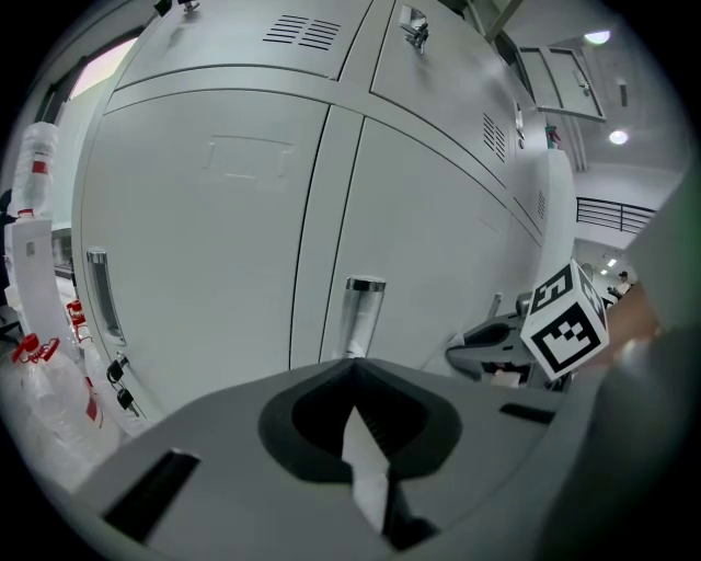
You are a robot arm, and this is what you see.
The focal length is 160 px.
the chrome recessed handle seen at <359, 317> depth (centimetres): 16
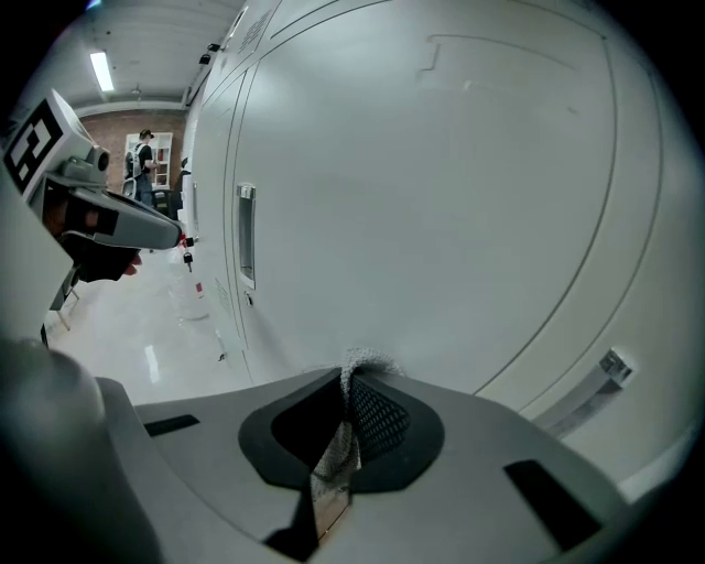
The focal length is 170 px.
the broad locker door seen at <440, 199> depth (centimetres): 6
